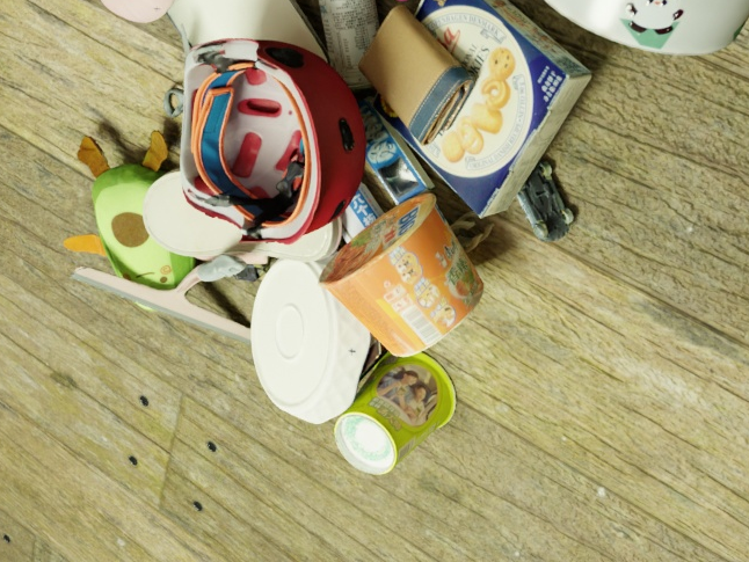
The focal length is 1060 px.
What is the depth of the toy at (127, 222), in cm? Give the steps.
Edges: (156, 130), (156, 288)
Real size ≈ 20.0 cm
Size in the image = 288 - 130 = 158 px
Distance from the camera = focal length * real size / size in the image = 1060 * 20.0 / 158 = 134.2 cm
